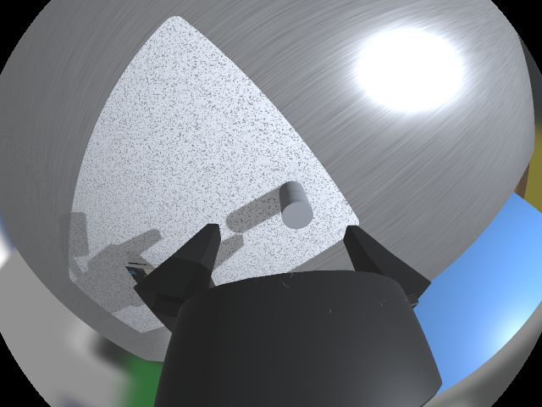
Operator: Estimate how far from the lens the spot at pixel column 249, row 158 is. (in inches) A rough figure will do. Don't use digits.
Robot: six inches
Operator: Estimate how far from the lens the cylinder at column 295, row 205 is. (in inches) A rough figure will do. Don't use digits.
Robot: five inches
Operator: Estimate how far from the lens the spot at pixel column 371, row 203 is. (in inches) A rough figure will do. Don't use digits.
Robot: seven inches
